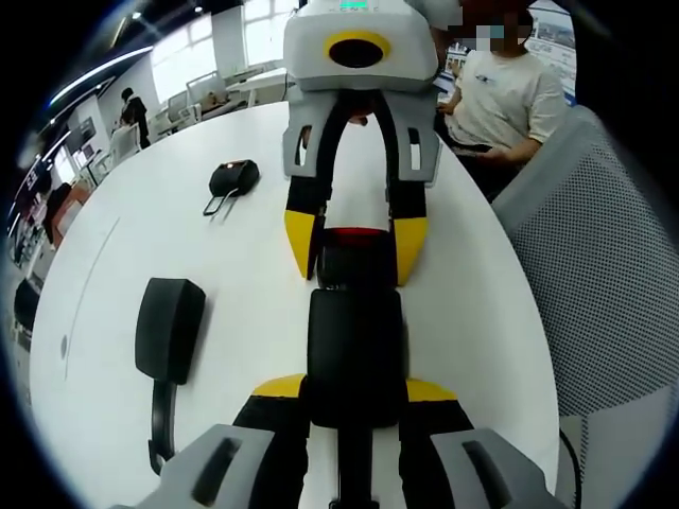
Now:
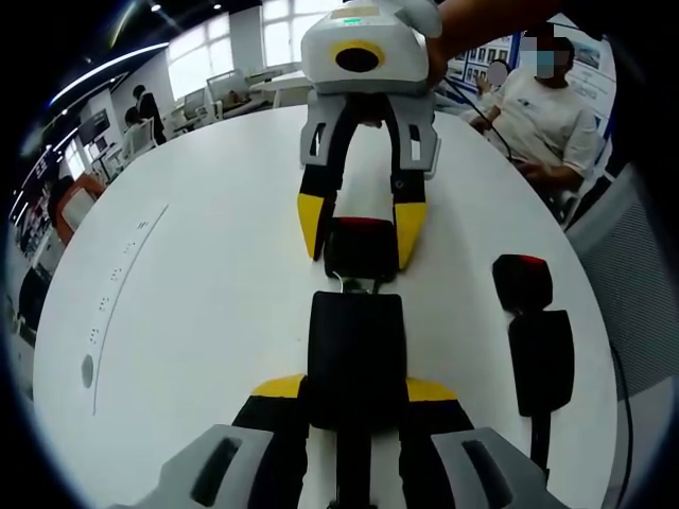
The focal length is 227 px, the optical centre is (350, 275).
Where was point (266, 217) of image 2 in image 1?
[169, 217]
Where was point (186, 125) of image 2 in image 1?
[170, 128]
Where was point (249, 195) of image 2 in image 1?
[167, 199]
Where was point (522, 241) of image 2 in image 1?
hidden
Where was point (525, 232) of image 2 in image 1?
hidden
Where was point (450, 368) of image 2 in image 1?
[242, 337]
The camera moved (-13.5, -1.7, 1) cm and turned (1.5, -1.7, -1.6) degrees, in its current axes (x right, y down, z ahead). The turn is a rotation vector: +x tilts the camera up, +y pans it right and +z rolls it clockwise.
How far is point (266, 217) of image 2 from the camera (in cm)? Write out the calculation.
In image 1: (169, 217)
Lens distortion: too large to triangulate
Depth by eye ~ 20.7 cm
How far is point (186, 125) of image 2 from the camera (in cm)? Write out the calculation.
In image 1: (170, 128)
Lens distortion: too large to triangulate
Depth by eye ~ 216.9 cm
